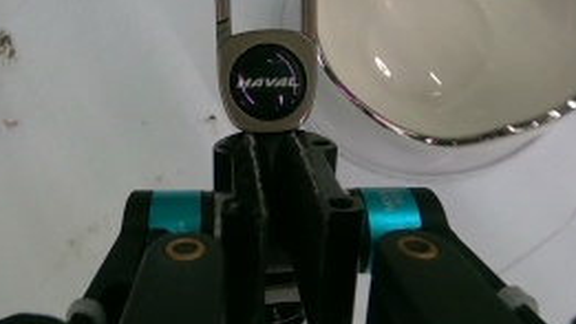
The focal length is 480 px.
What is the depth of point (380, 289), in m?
0.07
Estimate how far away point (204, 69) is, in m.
0.30
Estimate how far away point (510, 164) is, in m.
0.27
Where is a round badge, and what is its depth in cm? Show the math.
Location: (268, 71)
Opposite edges: (241, 56), (294, 109)
Apparent size = √((294 − 241)² + (109 − 56)²) = 75 px
Physical size ≈ 1.9 cm
Distance from the camera = focal length × physical size ÷ apparent size = 480 × 1.9 ÷ 75 = 12.2 cm
